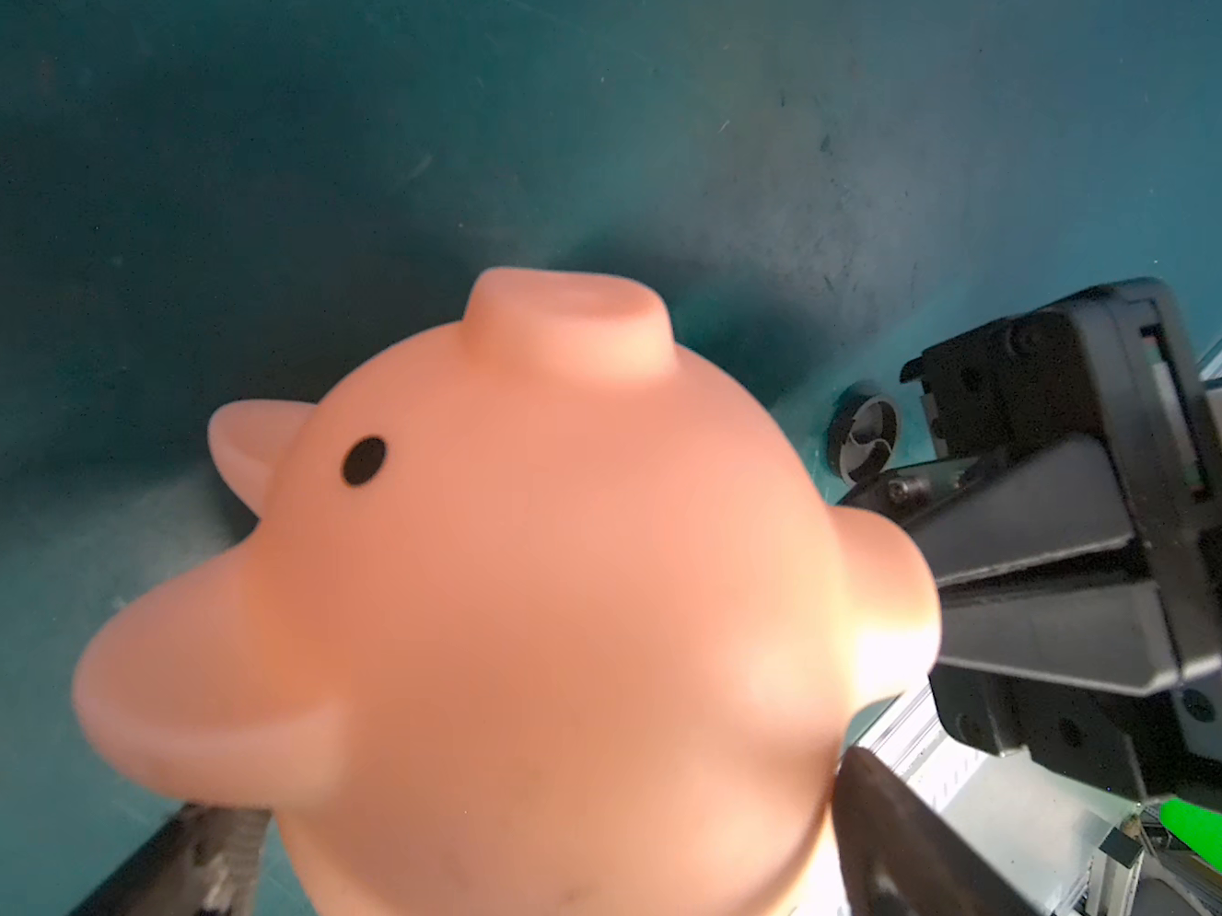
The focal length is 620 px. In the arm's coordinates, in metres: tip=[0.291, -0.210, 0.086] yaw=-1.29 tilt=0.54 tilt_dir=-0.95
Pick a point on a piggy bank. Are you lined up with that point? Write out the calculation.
Piggy bank: pixel (535, 648)
Spot straight below the gripper: (406, 524)
Offset right in the picture ≈ -0.010 m (as if seen from straight overhead; perspective puts the point's pixel right of the landing spot)
Offset up in the picture ≈ 0.029 m (as if seen from straight overhead; perspective puts the point's pixel below the landing spot)
Picture right, in the arm's axes = (cos(yaw), sin(yaw)) = (cos(-1.29), sin(-1.29)) = (0.277, -0.961)
Picture up, in the arm's axes = (-sin(yaw), cos(yaw)) = (0.961, 0.277)
Move = offset right × picture right + offset up × picture up = -0.010 × (0.277, -0.961) + 0.029 × (0.961, 0.277) = (0.025, 0.018) m
Goal = tip + move = (0.291, -0.210) + (0.025, 0.018) = (0.316, -0.192) m
Distance to move = √(0.025² + 0.018²) = 0.031 m
Lined up (within 0.02 m)? 0.031 ≥ 0.02, so no
